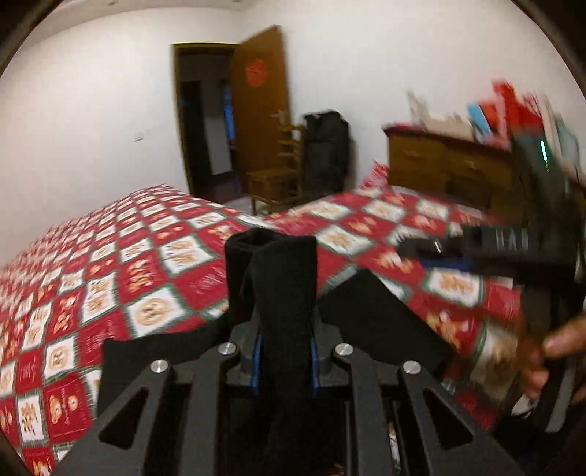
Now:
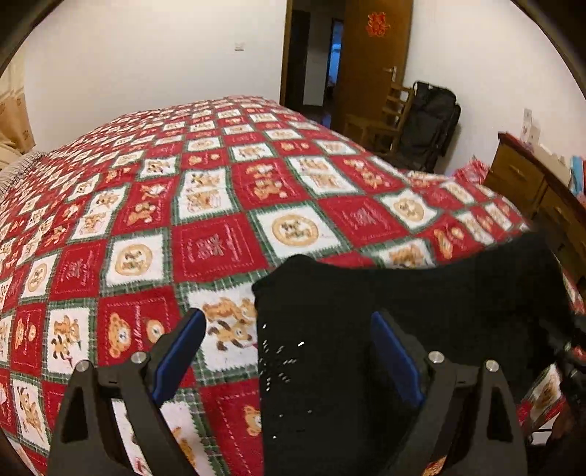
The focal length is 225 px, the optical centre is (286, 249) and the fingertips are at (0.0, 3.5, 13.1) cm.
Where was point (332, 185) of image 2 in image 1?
[190, 260]
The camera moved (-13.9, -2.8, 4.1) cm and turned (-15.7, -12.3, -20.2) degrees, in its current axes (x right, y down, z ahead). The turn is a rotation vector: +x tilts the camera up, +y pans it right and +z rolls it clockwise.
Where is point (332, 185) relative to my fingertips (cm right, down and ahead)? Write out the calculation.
Match in image 1: (190, 260)
Lens distortion: too large to triangulate
Estimated depth ≈ 33.7 cm
Right of the camera ≈ 7.3 cm
Down from the camera ≈ -10.1 cm
From the fingertips = (right, down, depth) − fingertips = (7.3, -10.1, 33.7) − (0.0, 3.5, 13.1) = (7.3, -13.6, 20.6) cm
If I closed now, would that point be between the fingertips? no
